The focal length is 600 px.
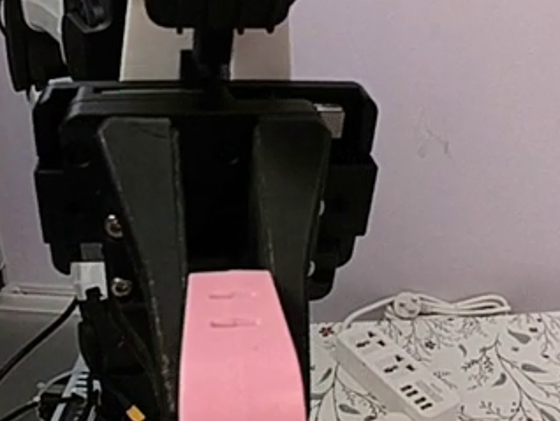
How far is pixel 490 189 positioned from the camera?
2.336 ft

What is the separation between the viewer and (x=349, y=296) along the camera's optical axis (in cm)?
77.6

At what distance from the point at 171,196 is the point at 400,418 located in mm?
479

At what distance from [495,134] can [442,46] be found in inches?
4.97

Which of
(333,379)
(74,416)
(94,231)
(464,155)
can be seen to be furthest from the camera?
(464,155)

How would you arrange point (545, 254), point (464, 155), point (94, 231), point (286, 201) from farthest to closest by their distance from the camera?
point (545, 254), point (464, 155), point (94, 231), point (286, 201)

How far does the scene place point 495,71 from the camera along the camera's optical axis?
65.1 centimetres

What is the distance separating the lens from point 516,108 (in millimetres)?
669

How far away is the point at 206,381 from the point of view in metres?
0.081

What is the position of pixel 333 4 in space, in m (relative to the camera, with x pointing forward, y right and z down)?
(0.626, 0.060, -0.223)

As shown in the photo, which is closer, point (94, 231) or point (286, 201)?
point (286, 201)

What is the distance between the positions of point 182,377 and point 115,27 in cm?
22.0

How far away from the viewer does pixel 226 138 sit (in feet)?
0.515

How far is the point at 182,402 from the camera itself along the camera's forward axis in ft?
0.257

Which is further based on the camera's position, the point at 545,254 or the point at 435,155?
the point at 545,254

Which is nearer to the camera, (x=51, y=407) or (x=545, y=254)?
(x=51, y=407)

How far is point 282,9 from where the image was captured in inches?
5.40

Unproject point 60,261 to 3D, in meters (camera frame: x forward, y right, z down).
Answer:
(0.180, -0.068, 0.017)

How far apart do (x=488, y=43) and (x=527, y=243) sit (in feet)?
0.885

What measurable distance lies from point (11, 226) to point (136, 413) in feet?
1.129

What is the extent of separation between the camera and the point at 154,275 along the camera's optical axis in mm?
122

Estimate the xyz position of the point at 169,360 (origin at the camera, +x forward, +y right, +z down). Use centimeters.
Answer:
(11.2, -2.1, 2.9)

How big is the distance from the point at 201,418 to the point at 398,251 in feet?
2.269
